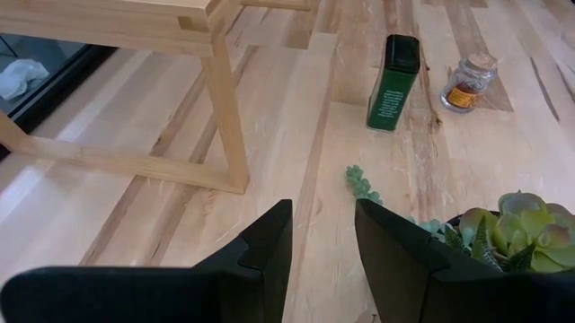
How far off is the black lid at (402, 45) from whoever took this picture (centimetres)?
Roughly 28.5 centimetres from the viewpoint.
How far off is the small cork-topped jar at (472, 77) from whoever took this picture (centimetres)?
Roughly 31.6 centimetres from the viewpoint.
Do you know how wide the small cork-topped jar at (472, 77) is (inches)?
1.6 inches
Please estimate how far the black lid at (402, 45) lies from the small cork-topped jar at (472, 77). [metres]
Straight line: 0.096 metres.
